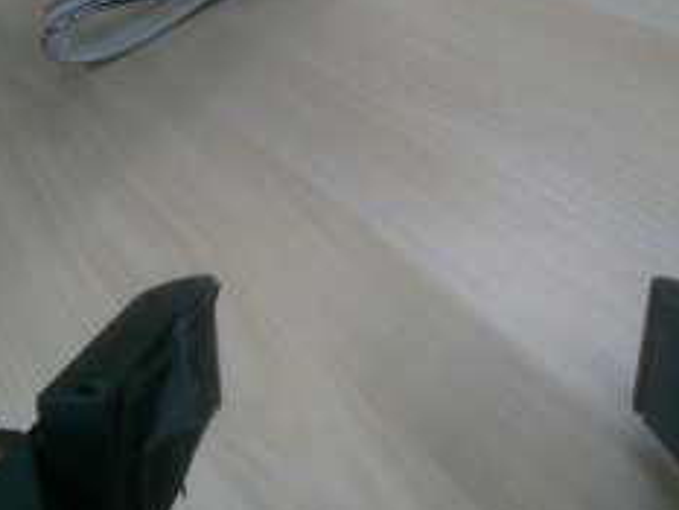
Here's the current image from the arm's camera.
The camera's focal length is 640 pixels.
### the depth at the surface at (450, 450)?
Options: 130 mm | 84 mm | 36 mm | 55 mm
130 mm

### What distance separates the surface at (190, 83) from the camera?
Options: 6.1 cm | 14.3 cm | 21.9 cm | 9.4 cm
21.9 cm

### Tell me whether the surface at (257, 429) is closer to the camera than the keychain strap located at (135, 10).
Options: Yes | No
Yes

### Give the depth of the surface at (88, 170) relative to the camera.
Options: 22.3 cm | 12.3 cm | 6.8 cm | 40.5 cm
22.3 cm

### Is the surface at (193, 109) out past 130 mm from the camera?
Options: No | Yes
Yes

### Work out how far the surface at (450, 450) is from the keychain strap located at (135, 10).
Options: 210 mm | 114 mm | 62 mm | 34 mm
210 mm

